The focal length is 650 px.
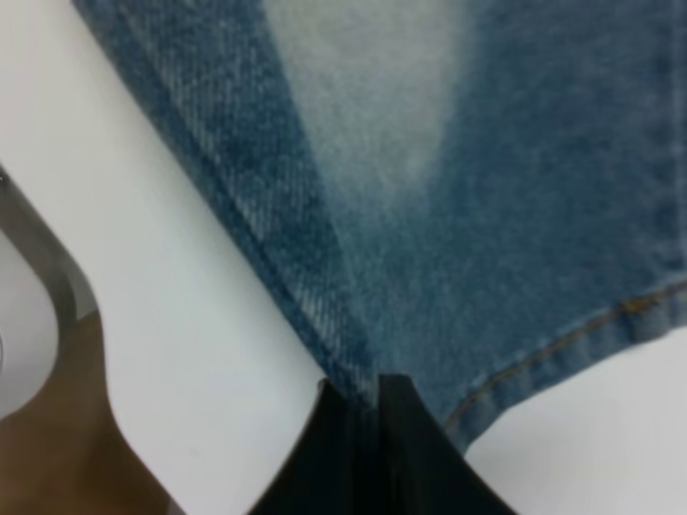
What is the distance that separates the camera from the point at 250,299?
0.212 metres

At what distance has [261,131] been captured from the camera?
19.3 centimetres

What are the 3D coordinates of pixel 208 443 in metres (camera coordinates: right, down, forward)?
(-0.047, 0.063, 0.227)

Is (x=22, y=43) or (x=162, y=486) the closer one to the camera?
(x=22, y=43)

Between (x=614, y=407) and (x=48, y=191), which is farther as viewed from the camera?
(x=614, y=407)

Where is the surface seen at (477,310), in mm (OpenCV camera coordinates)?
(44, 17, 218)

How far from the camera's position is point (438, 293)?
215mm

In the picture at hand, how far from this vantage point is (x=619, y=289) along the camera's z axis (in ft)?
0.724

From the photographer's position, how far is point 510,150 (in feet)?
0.675

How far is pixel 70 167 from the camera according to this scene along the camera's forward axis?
194 mm

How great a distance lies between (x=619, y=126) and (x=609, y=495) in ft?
0.456

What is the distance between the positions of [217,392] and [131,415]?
0.097 ft

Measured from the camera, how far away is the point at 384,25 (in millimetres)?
191

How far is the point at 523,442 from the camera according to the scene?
0.786 ft

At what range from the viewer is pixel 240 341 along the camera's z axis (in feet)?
0.710

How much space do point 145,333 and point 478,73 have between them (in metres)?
0.133

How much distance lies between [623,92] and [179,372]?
0.546 feet

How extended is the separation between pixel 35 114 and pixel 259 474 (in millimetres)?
138

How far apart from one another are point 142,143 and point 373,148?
0.068 metres

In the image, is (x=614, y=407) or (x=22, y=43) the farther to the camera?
(x=614, y=407)

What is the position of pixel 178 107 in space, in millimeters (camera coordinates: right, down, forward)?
(-48, -43, 187)
